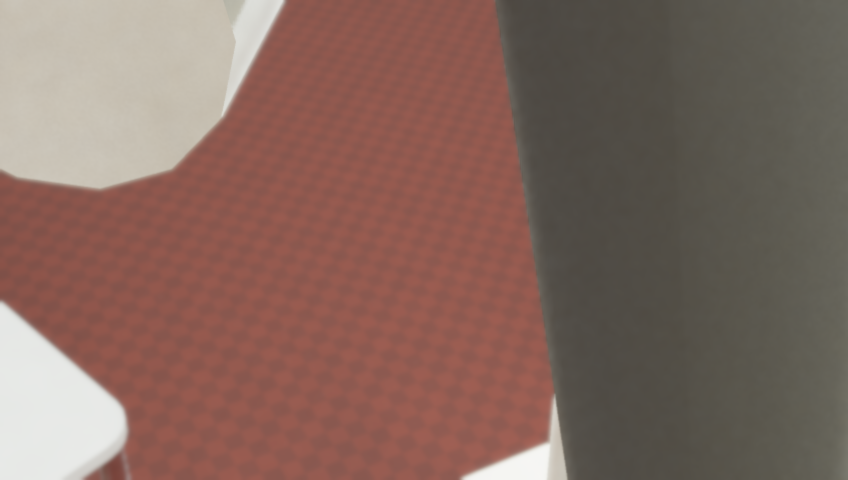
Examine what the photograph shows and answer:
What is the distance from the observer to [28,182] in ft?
7.097

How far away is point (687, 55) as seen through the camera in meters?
0.161

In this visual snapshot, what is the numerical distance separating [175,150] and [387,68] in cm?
231.8

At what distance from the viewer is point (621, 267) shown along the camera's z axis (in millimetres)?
192

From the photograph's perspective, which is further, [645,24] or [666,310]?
[666,310]

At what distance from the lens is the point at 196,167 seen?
2219 mm

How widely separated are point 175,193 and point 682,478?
2.009 m

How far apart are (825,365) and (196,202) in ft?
6.551

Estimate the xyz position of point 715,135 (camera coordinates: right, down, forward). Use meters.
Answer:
(0.044, -0.016, 0.170)

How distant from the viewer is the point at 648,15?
159mm

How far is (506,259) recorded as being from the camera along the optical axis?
204.6cm

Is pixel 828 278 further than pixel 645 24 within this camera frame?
Yes

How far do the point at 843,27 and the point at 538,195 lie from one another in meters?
0.059

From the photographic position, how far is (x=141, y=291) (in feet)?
6.384

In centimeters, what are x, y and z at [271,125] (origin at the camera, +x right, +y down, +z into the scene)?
(-31.6, -23.8, 233.8)

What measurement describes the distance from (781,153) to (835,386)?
6.2 centimetres

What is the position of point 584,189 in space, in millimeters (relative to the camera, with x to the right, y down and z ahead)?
(27, -8, 186)

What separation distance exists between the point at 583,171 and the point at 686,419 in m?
0.056

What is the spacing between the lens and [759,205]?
0.583 ft

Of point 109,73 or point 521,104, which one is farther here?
point 109,73

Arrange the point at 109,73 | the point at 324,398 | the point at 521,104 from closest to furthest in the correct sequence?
1. the point at 521,104
2. the point at 109,73
3. the point at 324,398

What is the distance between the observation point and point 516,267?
6.662ft

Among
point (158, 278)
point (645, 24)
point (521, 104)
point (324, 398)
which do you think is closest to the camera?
point (645, 24)
